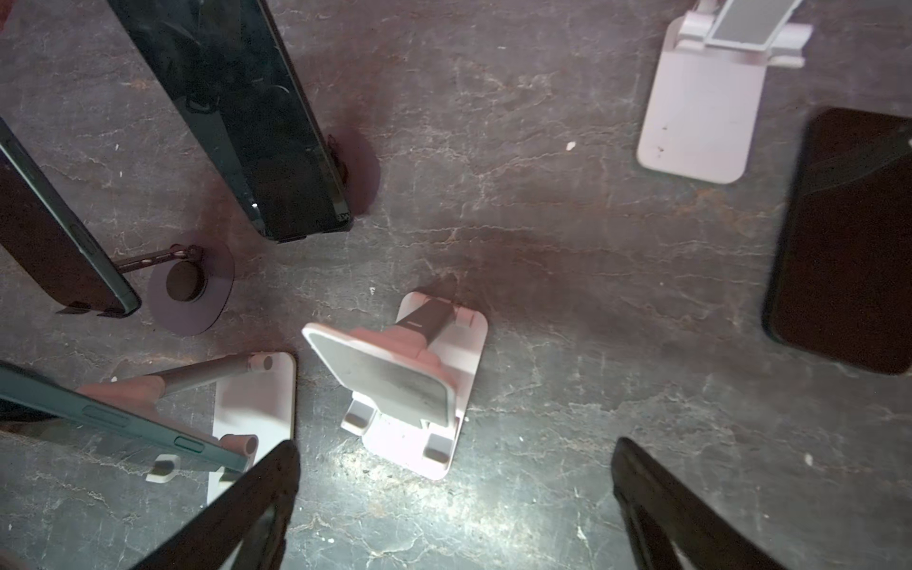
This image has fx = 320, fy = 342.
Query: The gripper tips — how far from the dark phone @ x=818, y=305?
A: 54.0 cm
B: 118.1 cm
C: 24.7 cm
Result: C
